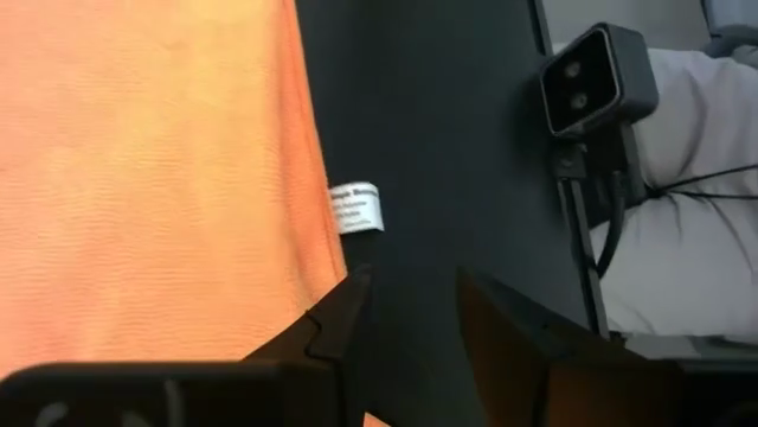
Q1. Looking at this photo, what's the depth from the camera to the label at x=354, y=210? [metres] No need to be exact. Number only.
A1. 0.18

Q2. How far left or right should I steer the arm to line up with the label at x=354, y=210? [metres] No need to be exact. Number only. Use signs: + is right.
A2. -0.02

